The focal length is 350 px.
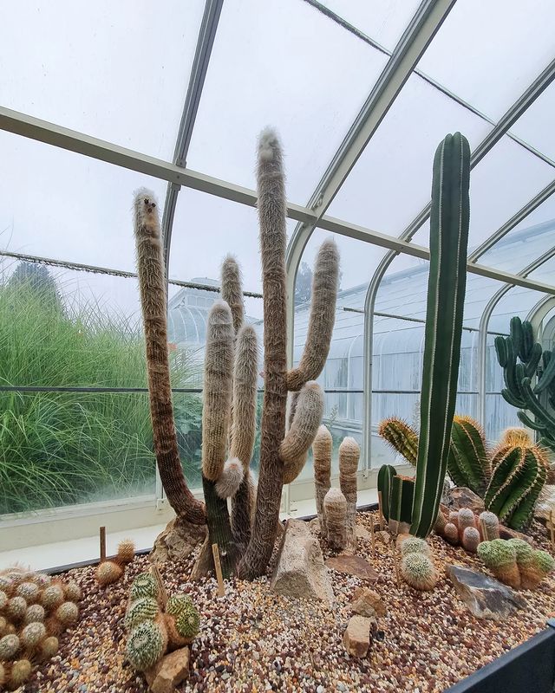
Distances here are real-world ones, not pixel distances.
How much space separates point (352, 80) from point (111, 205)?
1.51 meters

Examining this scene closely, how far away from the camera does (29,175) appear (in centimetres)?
178

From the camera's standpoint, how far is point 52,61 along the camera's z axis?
1509 millimetres

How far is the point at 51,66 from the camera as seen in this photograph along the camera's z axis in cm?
151

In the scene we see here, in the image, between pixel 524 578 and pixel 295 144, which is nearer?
pixel 524 578

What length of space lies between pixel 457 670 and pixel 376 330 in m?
2.96

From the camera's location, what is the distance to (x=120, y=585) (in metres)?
1.22

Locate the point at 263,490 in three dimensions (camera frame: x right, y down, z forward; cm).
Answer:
(-5, 51, 123)

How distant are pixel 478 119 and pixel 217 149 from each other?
1.73m

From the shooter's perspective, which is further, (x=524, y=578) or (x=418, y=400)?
(x=418, y=400)

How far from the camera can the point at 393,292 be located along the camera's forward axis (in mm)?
3537

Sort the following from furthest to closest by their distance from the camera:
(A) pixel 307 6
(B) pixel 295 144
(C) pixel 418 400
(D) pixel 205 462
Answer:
(C) pixel 418 400, (B) pixel 295 144, (A) pixel 307 6, (D) pixel 205 462

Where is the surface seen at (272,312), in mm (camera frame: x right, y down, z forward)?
(-17, -119, 1215)

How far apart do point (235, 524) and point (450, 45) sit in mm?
2620

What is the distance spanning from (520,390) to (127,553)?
3608mm

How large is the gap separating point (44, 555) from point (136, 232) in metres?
1.82

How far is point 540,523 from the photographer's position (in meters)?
1.80

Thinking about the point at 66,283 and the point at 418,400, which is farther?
the point at 418,400

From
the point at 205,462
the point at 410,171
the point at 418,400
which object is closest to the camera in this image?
the point at 205,462

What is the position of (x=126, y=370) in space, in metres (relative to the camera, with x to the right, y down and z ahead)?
(-0.99, 0.16, 2.29)

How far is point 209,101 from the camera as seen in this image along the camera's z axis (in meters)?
1.75

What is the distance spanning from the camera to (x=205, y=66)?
1600 mm

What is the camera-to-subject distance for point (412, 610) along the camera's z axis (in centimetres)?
109
